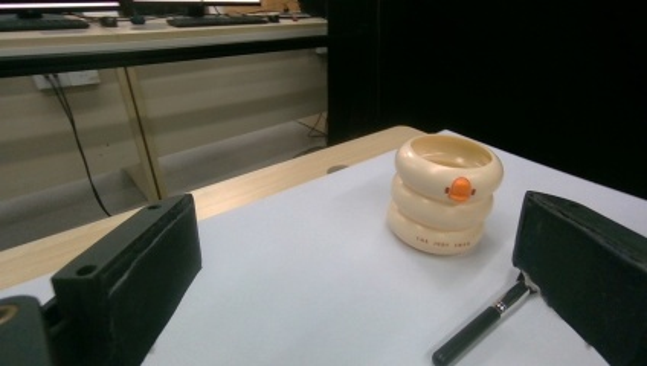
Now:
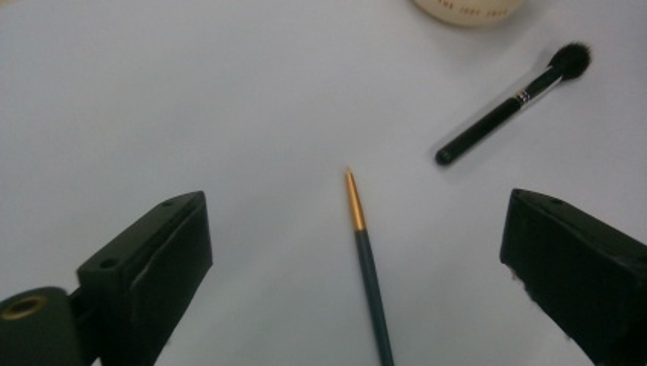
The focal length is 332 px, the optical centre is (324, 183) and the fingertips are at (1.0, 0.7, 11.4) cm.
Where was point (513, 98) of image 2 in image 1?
[492, 307]
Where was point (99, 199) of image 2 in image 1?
out of view
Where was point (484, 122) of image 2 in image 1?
[470, 328]
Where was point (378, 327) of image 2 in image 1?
out of view
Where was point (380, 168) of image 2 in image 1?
out of view
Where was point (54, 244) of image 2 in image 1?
out of view
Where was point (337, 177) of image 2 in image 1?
out of view
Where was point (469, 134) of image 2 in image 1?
[458, 338]
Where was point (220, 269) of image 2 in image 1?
out of view
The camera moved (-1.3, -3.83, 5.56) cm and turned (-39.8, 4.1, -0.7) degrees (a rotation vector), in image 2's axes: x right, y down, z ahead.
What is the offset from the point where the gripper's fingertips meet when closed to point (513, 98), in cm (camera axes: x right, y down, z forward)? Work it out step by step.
Match in image 1: (492, 307)
Lens distortion: small
Without the rotation = (492, 307) rotated by (39.8, -4.1, 0.7) degrees = (461, 68)
Shift in x = 461 - 513 = -52 px
Pixels from centre = 461 - 324 = 137 px
Depth = (focal length * move right - pixels from centre * move ahead) / shift = (332 * (-1.3) - 137 * 5.56) / (-52) = (-431.6 - 761.72) / (-52) = -1193.32 / (-52) = 22.9 cm
Right of the camera: about 13.2 cm
Down from the camera: about -5.9 cm
From the fingertips = (right, down, depth) - fingertips = (13.2, -5.9, 22.9) - (1.0, 0.7, 11.4) = (12.2, -6.6, 11.5) cm
If I closed now, would that point be between the fingertips? no
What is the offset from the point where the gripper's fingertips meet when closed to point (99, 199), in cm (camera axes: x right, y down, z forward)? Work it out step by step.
Match in image 1: out of view, so can't triangulate
Estimated depth: about 18.6 cm
Right of the camera = (x - centre x) * depth / focal length = (99 - 324) * 18.6 / 332 = -12.6 cm
Down from the camera = (y - centre y) * depth / focal length = (199 - 183) * 18.6 / 332 = 0.9 cm
From the fingertips = (right, down, depth) - fingertips = (-12.6, 0.9, 18.6) - (1.0, 0.7, 11.4) = (-13.6, 0.2, 7.2) cm
If I closed now, would that point be between the fingertips? no
